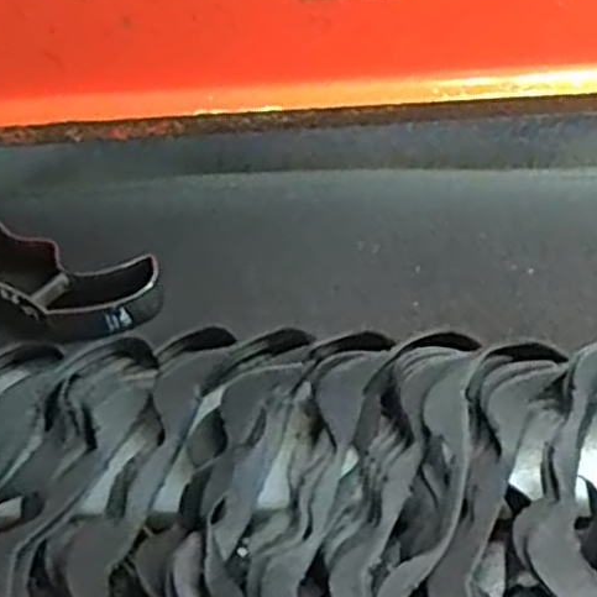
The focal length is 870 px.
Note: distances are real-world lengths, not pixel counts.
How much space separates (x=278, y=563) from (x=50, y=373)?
207mm

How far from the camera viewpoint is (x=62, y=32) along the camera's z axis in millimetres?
642

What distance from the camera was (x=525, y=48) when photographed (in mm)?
645

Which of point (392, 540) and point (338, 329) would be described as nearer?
point (392, 540)

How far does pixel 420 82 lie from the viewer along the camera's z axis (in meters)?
0.66

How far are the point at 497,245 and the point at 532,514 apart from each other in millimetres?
221

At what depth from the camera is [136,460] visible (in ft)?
1.91

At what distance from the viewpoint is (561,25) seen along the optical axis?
0.63m

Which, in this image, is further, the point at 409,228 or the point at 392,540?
the point at 409,228

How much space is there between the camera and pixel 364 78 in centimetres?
67.2

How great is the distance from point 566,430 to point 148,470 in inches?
10.21

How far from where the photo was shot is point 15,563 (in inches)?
20.08

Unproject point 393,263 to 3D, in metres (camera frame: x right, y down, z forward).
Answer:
(0.071, -0.026, 0.646)

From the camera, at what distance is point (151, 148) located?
747 millimetres

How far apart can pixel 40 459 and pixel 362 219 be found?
282mm

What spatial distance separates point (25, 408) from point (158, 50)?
0.28 metres

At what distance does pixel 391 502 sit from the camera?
538mm

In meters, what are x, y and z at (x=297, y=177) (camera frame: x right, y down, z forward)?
(-0.001, -0.098, 0.698)

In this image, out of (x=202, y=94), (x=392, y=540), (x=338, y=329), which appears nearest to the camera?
(x=392, y=540)

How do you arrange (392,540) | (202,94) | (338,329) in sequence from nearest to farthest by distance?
(392,540) < (338,329) < (202,94)

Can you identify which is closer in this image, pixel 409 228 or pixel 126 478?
pixel 126 478

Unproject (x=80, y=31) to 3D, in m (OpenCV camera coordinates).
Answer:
(-0.162, -0.199, 0.642)

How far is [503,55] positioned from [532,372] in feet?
0.82
